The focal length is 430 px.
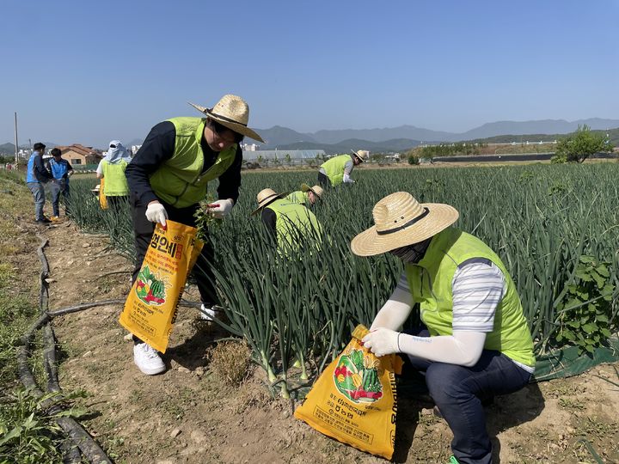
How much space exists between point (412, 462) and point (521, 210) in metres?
2.07

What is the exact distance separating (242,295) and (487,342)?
0.90 metres

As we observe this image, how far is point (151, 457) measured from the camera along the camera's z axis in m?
1.51

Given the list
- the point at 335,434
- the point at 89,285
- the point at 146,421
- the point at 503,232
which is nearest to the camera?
the point at 335,434

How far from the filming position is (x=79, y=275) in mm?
3732

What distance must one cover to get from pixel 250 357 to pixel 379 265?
0.71 metres

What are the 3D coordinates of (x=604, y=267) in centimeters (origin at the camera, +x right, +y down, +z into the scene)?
(109, 13, 158)

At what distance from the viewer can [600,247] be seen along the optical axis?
6.56ft

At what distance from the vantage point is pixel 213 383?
192 cm

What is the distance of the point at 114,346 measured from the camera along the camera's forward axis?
2.34 meters

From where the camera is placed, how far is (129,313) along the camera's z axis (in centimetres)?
200

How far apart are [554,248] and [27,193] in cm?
1504

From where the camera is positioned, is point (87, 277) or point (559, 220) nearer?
point (559, 220)

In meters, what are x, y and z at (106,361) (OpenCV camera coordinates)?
(-1.04, 0.66, 2.18)

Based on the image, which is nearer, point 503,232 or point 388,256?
point 388,256

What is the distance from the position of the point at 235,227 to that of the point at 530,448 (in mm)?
2027

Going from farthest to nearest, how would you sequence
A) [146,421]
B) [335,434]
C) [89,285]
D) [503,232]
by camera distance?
[89,285]
[503,232]
[146,421]
[335,434]

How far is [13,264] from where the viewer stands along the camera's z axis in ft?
13.4

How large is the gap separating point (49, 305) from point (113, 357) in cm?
115

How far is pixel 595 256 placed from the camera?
6.21ft

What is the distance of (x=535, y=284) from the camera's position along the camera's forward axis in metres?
1.82

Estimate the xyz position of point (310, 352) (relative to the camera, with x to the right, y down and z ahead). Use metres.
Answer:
(0.01, 0.54, 1.91)

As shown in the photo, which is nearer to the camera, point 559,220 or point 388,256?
point 388,256
